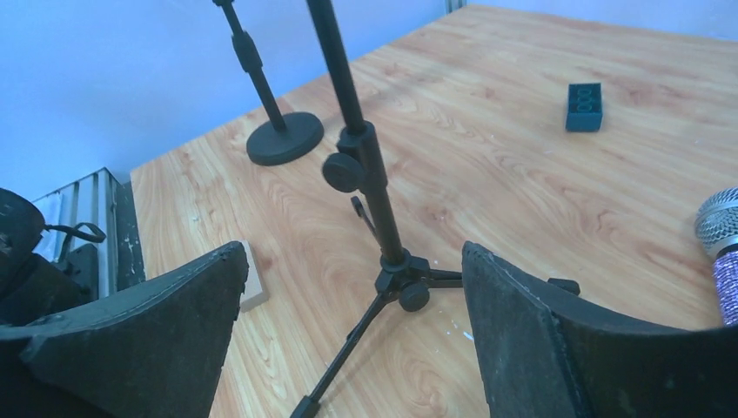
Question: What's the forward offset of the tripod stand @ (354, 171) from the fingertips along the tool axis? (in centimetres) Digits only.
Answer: 5.4

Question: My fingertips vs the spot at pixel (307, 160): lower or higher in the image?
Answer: lower

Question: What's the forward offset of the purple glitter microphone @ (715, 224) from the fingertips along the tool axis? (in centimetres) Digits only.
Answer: 6.4

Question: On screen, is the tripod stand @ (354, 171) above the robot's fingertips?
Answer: yes

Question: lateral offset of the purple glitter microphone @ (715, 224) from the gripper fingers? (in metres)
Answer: 0.233 to the right

